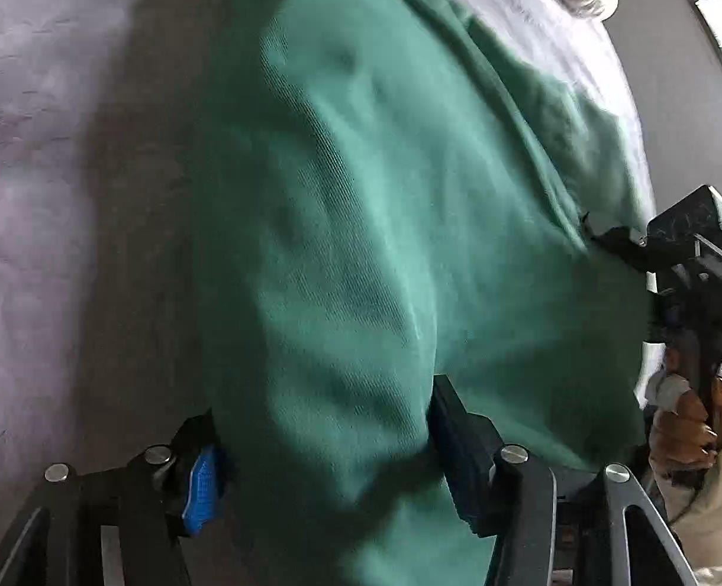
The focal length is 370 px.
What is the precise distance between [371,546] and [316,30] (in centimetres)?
16.7

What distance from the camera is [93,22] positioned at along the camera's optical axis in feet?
0.287

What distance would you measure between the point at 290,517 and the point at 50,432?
85mm

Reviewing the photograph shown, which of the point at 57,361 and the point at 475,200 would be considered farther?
the point at 475,200

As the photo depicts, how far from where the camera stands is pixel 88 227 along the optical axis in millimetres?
97

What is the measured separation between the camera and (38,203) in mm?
84

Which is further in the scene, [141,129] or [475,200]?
[475,200]

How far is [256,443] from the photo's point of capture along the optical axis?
88mm

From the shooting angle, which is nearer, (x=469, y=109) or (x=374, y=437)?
(x=374, y=437)

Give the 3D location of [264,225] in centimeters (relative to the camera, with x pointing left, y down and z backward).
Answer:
(2.5, -1.8, -9.3)

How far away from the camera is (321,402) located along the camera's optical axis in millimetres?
91

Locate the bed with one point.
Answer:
[10,181]

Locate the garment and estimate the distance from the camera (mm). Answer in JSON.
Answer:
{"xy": [365, 240], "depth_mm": 97}

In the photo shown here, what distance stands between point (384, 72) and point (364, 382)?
110 mm

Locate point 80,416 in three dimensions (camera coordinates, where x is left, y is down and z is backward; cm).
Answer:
(9.3, 4.3, -9.1)

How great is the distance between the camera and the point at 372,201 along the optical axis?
0.102 meters

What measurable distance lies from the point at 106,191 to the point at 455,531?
0.167 m

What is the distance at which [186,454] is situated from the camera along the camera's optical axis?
76 millimetres

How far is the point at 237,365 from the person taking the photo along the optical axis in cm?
9.0
